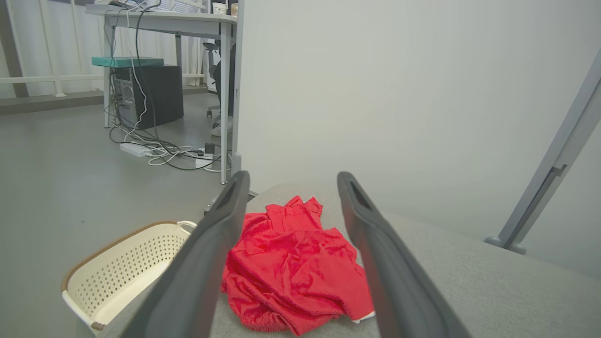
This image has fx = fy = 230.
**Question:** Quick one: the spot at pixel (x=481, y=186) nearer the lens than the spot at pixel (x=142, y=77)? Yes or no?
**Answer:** yes

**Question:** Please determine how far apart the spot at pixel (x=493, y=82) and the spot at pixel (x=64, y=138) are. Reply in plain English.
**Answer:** The distance is about 91.5 inches.

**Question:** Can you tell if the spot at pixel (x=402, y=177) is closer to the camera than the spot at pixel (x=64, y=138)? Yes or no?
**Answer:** yes

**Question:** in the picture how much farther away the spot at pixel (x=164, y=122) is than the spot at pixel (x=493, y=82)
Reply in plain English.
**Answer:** Estimated 53.4 inches.

